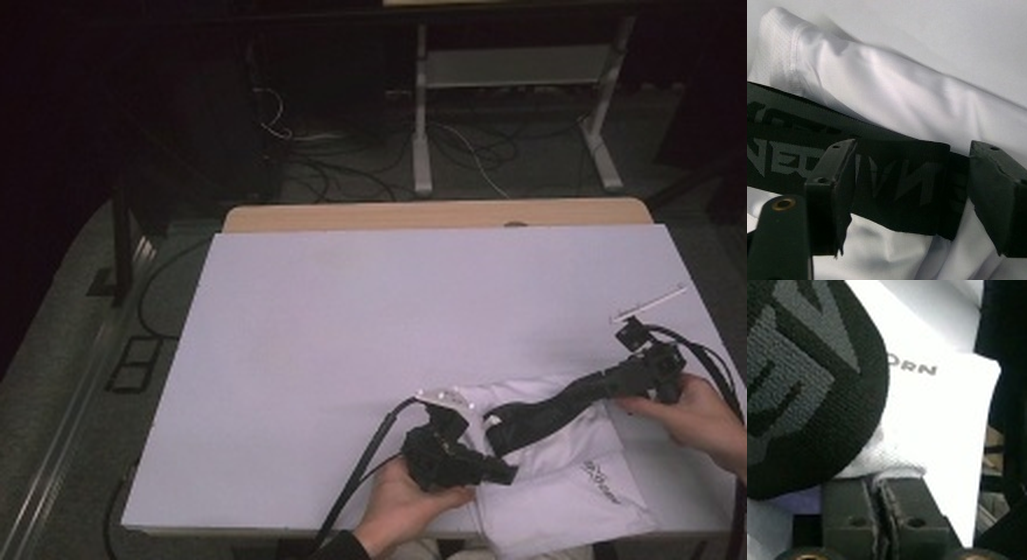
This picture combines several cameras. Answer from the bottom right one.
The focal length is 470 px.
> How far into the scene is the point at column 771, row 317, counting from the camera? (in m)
Estimated at 0.077m.
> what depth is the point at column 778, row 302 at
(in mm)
Roughly 78mm from the viewpoint.
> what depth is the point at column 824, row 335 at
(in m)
Maybe 0.085m.
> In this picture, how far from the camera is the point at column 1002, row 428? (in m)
I'd estimate 1.139m.
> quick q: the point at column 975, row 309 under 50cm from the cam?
yep
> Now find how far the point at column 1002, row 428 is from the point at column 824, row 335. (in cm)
Straight line: 108.9cm.
